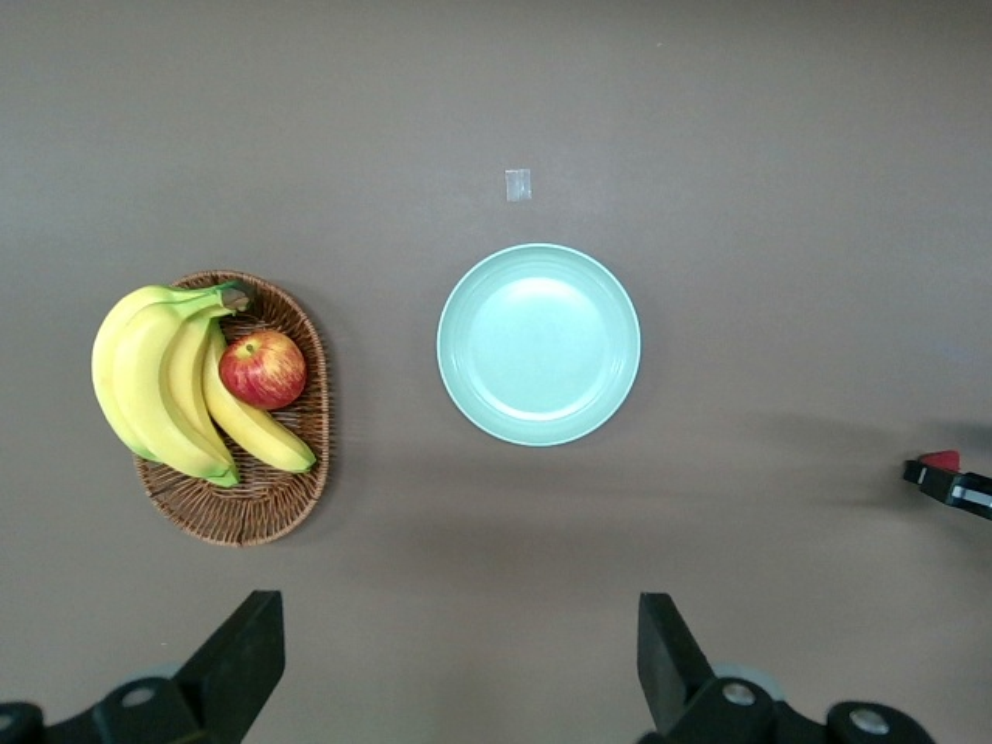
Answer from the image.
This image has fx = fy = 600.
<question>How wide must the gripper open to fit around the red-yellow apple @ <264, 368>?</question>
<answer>Close to 3.0 in.</answer>
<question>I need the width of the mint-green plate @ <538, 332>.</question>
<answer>Approximately 7.8 in.</answer>
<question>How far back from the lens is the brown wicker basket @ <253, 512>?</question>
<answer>The camera is 24.9 in from the brown wicker basket @ <253, 512>.</answer>
